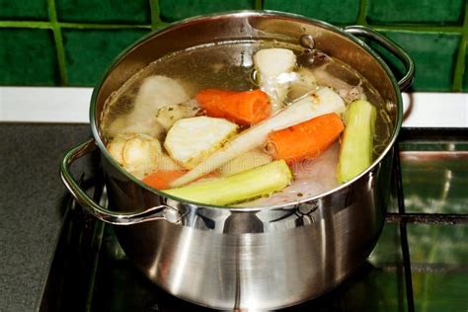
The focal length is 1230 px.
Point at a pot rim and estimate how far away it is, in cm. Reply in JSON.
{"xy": [246, 13], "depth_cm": 100.2}
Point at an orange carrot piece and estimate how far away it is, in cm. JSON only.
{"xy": [305, 138], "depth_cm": 93.4}
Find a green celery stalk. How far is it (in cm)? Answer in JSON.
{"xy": [238, 186], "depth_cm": 89.3}
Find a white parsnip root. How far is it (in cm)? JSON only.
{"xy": [266, 127], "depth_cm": 94.9}
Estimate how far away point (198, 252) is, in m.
0.87
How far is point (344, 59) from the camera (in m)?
1.00
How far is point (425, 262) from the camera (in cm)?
101.4
